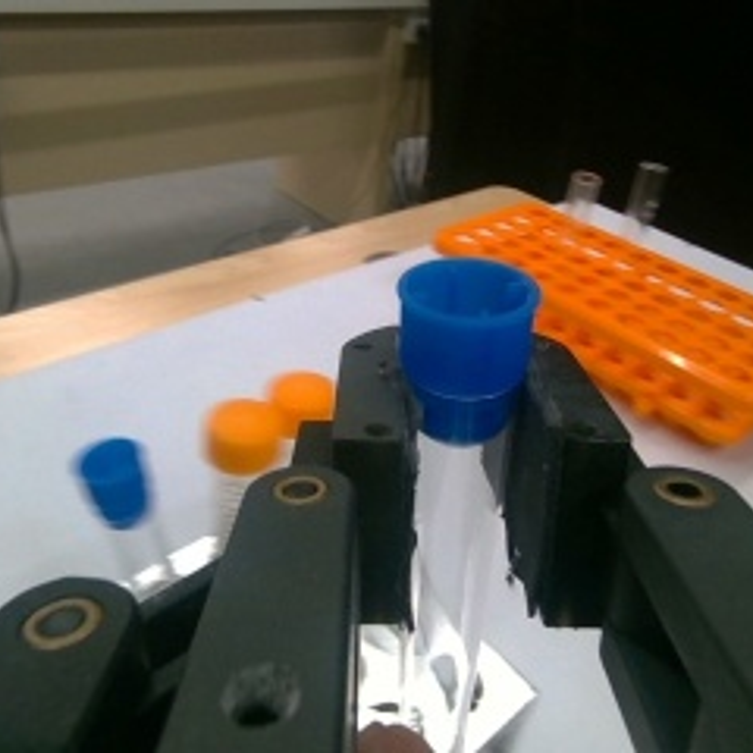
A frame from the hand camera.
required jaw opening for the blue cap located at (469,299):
1.8 cm
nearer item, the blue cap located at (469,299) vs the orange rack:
The blue cap
